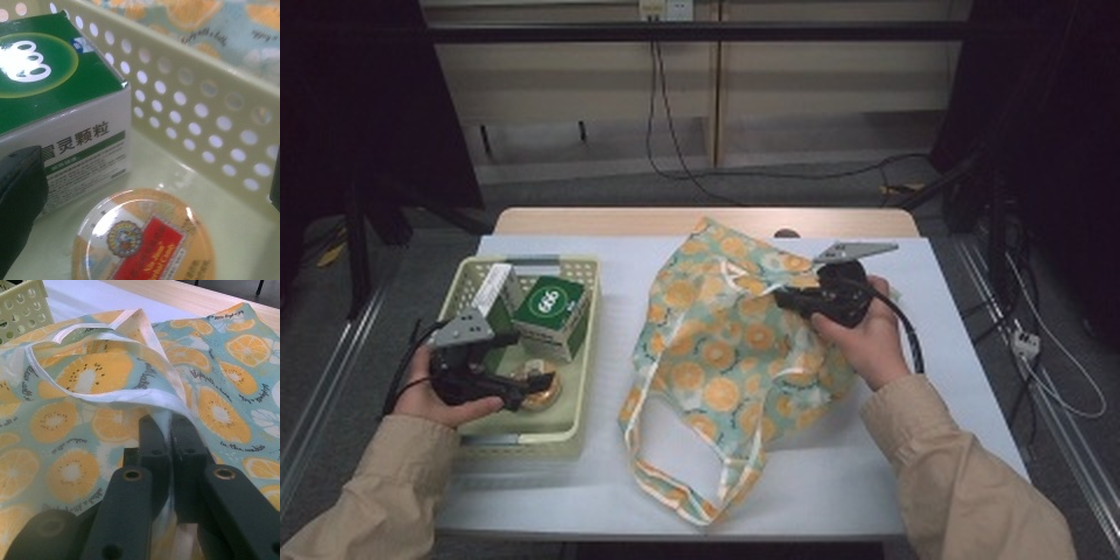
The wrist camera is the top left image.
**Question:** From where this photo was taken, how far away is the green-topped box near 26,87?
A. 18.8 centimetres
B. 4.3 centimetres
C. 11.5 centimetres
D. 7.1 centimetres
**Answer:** C

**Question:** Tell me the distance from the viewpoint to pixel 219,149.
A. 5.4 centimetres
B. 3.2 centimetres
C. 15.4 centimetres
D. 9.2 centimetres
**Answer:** C

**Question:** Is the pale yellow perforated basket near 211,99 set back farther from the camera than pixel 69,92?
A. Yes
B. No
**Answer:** A

